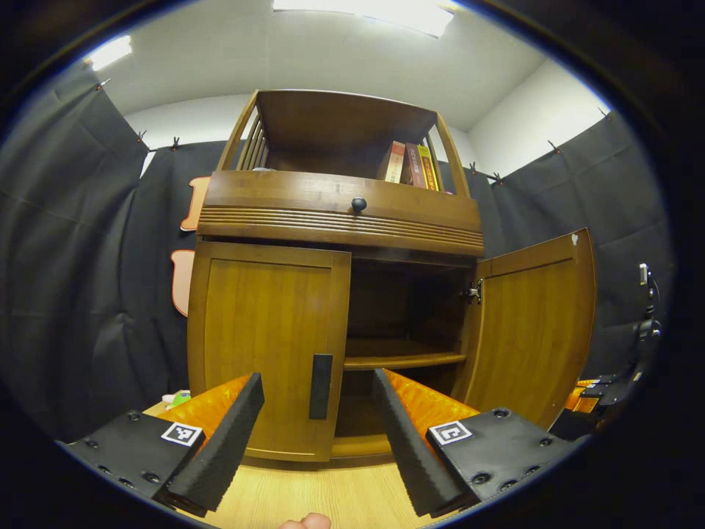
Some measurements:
sensor-to-inner shelf at (x=402, y=360) distance: 40.8 centimetres.
Distance (the inner shelf at (x=402, y=360), the wooden shoe cabinet at (x=339, y=213)): 33.0 centimetres.
point-to-point distance the point at (x=439, y=250)–the black vertical handle at (x=321, y=386): 34.6 centimetres.
straight-line distance the point at (x=363, y=154) to the point at (x=172, y=251): 91.3 centimetres.
measured depth of the point at (x=172, y=251): 76.6 centimetres.
farther target (the wooden shoe cabinet at (x=339, y=213), the black vertical handle at (x=321, y=386)): The wooden shoe cabinet.
depth at the point at (x=154, y=282): 76.6 centimetres.
